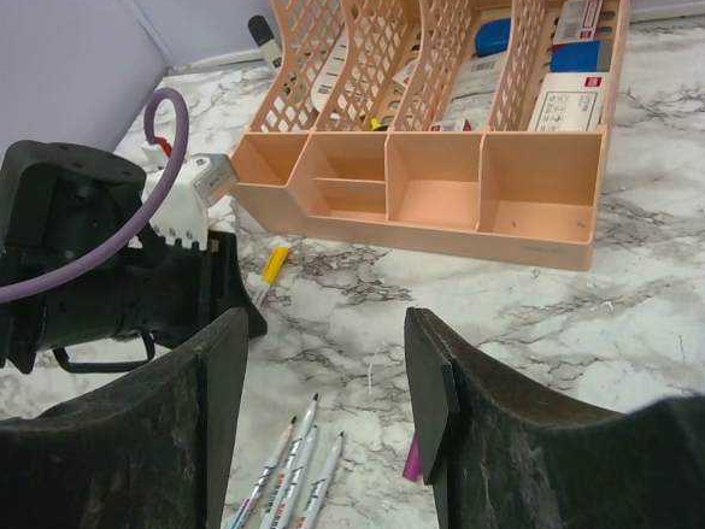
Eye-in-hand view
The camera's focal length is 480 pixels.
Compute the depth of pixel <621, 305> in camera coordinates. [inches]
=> around 13.7in
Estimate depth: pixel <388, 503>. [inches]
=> around 13.5in
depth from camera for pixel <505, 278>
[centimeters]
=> around 39.2cm
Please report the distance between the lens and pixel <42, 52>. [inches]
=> around 25.6in
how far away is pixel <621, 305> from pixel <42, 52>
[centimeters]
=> around 77.5cm
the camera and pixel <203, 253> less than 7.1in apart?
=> no
